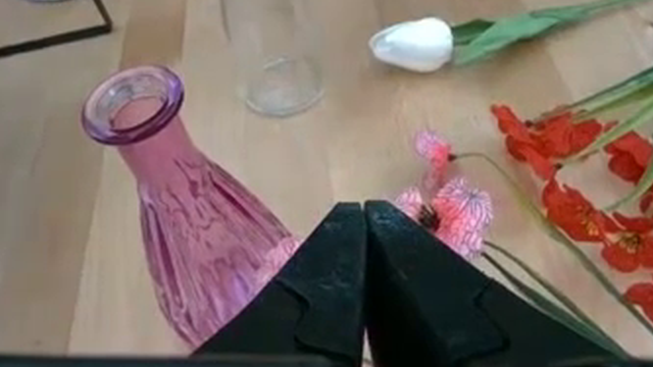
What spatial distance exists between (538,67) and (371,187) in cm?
13.1

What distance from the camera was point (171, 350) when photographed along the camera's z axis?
0.315m

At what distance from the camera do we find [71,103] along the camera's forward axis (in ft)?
1.438

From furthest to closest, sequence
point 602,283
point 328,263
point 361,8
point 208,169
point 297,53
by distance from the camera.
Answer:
1. point 361,8
2. point 297,53
3. point 602,283
4. point 208,169
5. point 328,263

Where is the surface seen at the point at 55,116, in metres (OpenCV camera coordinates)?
(-0.189, -0.047, 0.433)

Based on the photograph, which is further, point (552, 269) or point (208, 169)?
point (552, 269)

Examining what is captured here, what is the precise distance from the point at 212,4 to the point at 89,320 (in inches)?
10.24

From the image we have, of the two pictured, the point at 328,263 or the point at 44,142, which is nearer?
the point at 328,263

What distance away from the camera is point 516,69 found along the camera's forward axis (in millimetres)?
388

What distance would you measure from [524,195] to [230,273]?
0.531 feet

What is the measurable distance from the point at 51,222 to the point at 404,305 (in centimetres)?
34.5

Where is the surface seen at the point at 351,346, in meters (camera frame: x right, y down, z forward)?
(0.002, 0.016, 0.064)

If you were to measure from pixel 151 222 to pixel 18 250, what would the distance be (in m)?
0.168

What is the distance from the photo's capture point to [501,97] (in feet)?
1.239

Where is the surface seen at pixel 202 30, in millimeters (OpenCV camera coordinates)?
(-93, -114, 464)

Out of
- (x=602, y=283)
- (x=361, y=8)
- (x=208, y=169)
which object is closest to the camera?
(x=208, y=169)

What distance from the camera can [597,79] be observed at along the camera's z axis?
37.4 cm

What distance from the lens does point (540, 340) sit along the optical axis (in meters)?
0.065

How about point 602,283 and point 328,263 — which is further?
point 602,283

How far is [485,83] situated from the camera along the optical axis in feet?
1.266

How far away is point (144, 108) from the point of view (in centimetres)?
20.8

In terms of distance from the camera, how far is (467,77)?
1.281 feet

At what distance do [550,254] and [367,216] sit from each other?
0.235 meters
